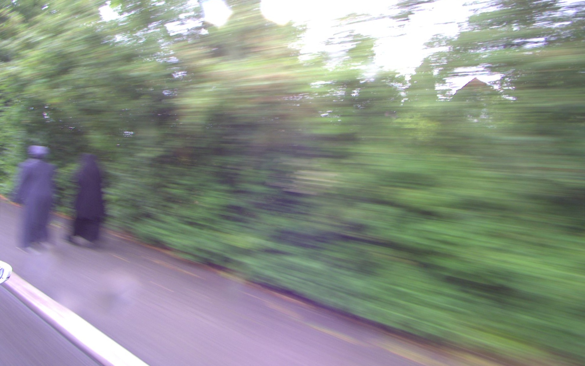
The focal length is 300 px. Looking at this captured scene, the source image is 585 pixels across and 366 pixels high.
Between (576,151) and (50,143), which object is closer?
(576,151)

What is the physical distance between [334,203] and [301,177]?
54 cm

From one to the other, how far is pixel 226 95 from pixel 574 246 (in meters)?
4.19

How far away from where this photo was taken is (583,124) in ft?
12.6

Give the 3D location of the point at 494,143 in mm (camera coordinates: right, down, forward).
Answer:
(2107, -483, 3149)

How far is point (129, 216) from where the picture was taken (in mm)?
6108

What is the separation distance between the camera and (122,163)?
20.7ft

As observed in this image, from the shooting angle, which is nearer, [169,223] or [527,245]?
[527,245]

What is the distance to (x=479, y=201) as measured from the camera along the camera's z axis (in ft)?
10.1

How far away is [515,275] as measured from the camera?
120 inches

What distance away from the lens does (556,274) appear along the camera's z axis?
295 cm

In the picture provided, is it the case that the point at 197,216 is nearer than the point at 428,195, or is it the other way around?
the point at 428,195

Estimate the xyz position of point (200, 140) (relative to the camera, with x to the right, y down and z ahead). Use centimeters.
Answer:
(-156, -82, 505)

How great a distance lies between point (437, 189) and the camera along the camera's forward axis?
3368 millimetres

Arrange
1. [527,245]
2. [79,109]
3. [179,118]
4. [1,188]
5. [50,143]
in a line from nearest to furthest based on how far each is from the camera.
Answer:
[527,245] → [179,118] → [79,109] → [50,143] → [1,188]

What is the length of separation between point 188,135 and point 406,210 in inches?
140

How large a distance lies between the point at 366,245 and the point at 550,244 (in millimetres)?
2011

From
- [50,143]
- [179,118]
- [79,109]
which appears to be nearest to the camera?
[179,118]

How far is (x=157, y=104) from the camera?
5585 mm

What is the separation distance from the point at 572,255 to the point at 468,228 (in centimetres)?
106

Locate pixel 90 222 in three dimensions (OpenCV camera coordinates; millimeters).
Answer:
(-3451, 506, 5099)

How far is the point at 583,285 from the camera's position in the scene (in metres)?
2.98

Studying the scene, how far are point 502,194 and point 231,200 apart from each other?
11.8 feet
